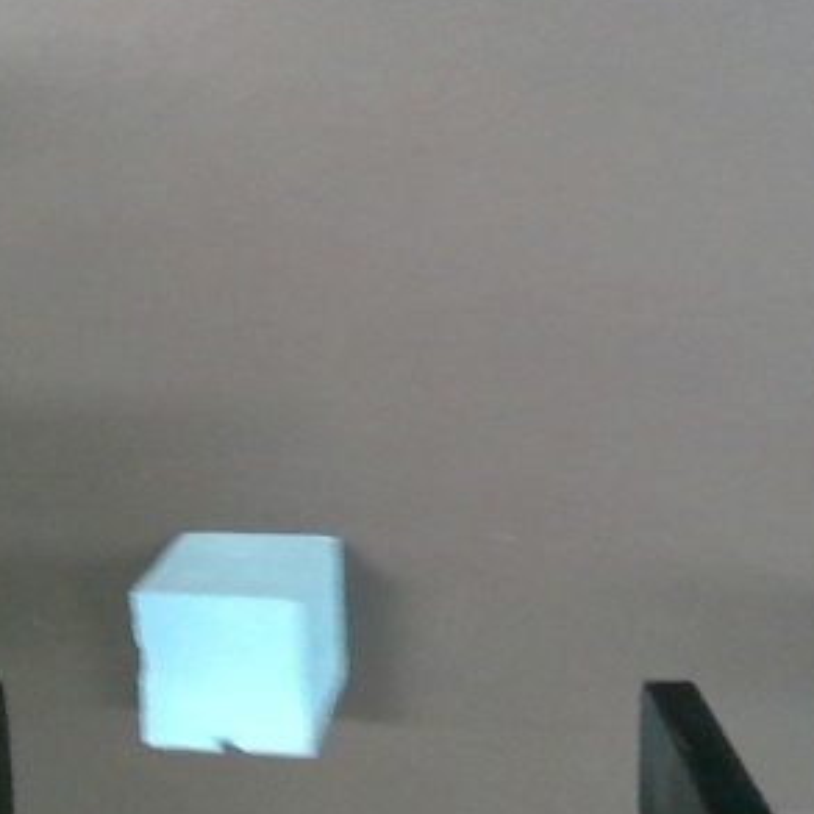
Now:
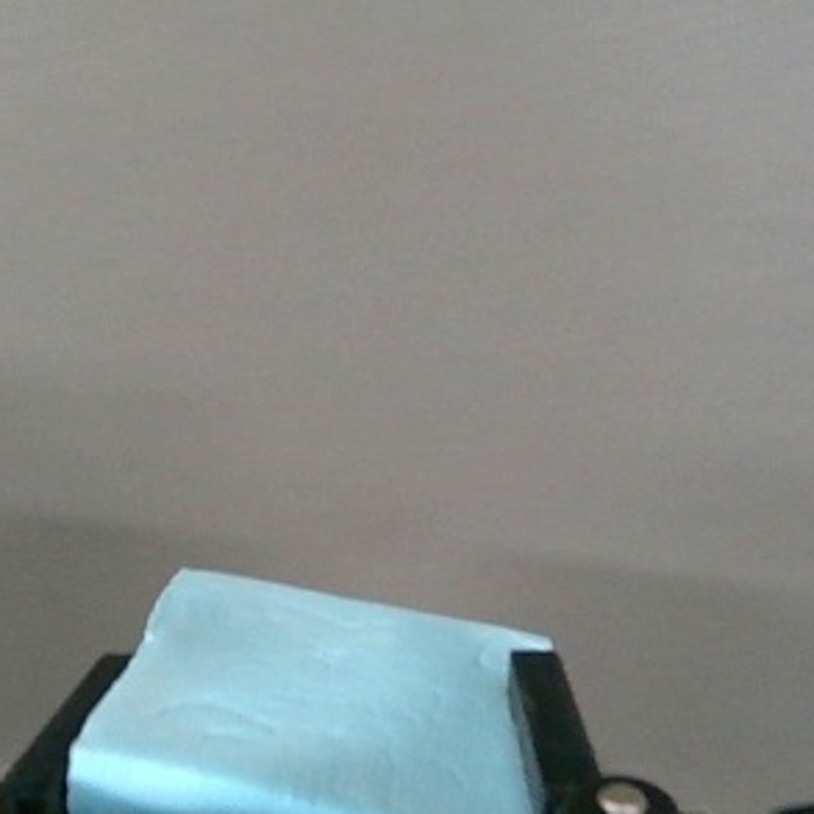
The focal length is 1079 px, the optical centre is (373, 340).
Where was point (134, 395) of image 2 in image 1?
[764, 195]
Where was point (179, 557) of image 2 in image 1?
[804, 327]
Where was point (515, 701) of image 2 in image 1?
on the gripper
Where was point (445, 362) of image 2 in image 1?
out of view
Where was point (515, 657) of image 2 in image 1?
on the gripper
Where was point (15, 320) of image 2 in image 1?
[664, 144]
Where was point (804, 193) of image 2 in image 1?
out of view
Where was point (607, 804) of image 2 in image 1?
on the gripper
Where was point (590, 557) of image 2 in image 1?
out of view
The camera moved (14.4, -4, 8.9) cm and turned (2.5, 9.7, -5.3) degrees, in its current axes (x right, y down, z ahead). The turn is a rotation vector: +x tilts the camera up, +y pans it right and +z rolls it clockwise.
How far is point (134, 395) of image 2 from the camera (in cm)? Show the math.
Match in image 1: (764, 195)
Lens distortion: small
Without the rotation = (764, 195) rotated by (-2.5, -9.7, 5.3) degrees = (575, 275)
Parallax in x = 575 − 134 = 441 px
Pixels from centre = 575 − 373 = 202 px
Depth = (focal length × move right − pixels from centre × move ahead) ÷ parallax = (1079 × 14.4 − 202 × 8.9) ÷ 441 = (15537.6 − 1797.8) ÷ 441 = 13739.8 ÷ 441 = 31.2 cm
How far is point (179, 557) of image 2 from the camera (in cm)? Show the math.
Match in image 1: (804, 327)
Lens distortion: small
Without the rotation = (804, 327) rotated by (-2.5, -9.7, 5.3) degrees = (602, 403)
Parallax in x = 602 − 179 = 423 px
Pixels from centre = 602 − 373 = 229 px
Depth = (focal length × move right − pixels from centre × move ahead) ÷ parallax = (1079 × 14.4 − 229 × 8.9) ÷ 423 = (15537.6 − 2038.1) ÷ 423 = 13499.5 ÷ 423 = 31.9 cm
